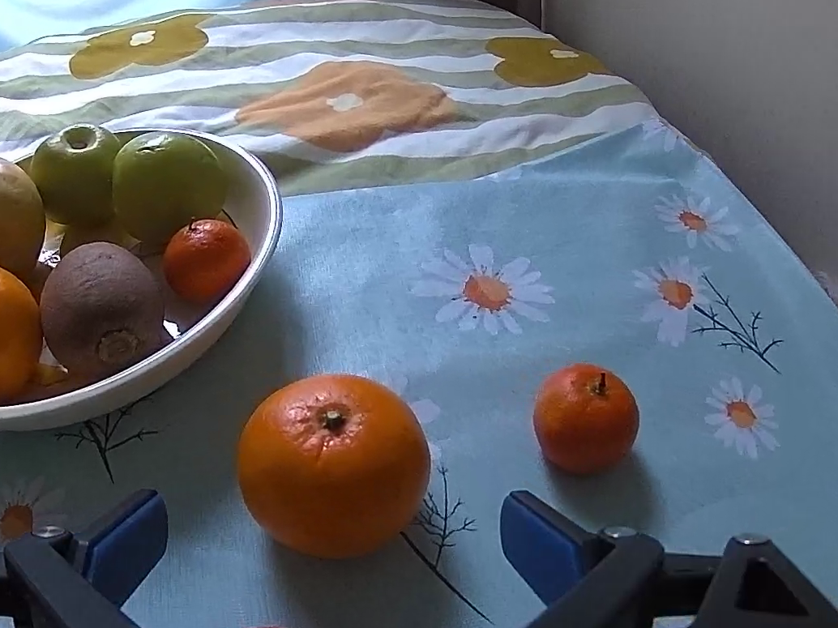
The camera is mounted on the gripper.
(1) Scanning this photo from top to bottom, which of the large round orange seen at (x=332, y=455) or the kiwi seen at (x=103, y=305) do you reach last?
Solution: the large round orange
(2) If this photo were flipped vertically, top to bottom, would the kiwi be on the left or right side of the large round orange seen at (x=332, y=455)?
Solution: left
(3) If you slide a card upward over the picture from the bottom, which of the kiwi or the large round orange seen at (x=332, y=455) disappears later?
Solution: the kiwi
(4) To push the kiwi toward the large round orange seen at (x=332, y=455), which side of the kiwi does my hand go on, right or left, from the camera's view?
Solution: left
